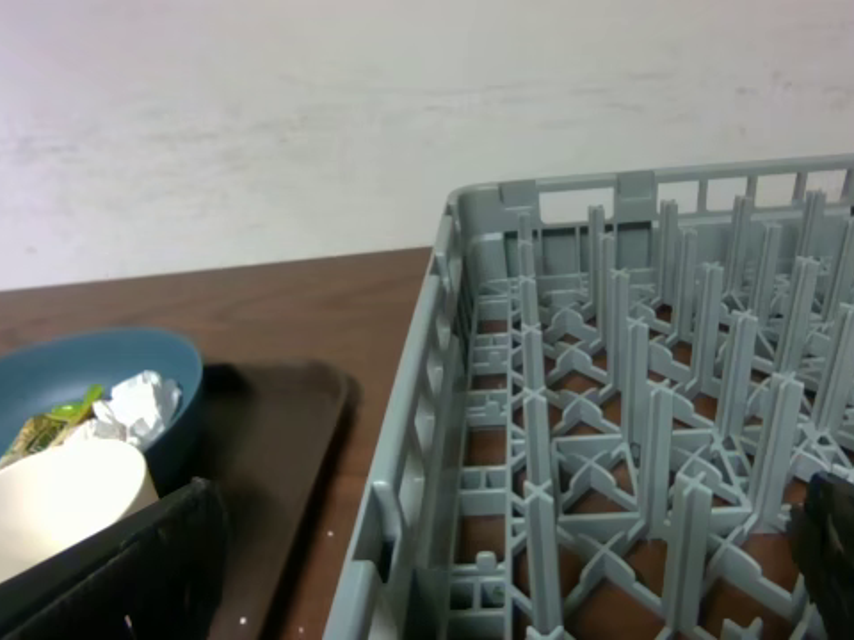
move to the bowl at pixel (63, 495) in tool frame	7.2 in left; 3.7 in down; 4.4 in forward.
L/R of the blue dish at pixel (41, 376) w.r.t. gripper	Left.
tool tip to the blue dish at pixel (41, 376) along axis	10.5 in.
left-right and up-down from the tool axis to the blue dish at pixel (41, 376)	12.5 in left; 5.1 in down.
